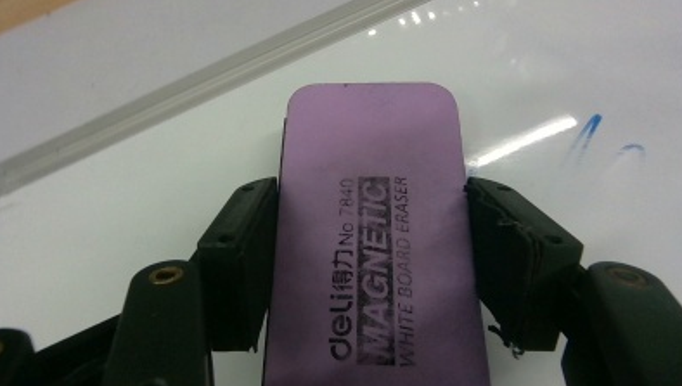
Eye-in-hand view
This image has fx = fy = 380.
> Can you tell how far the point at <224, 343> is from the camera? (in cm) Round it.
Depth: 7 centimeters.
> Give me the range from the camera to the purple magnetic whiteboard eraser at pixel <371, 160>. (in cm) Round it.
It's roughly 10 centimeters from the lens.
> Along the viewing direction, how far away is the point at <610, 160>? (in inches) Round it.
Maybe 5 inches.
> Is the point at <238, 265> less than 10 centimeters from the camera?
Yes
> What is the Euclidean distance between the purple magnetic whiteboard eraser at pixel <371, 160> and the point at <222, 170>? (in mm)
It's about 78 millimeters.
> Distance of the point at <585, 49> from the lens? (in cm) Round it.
Approximately 14 centimeters.
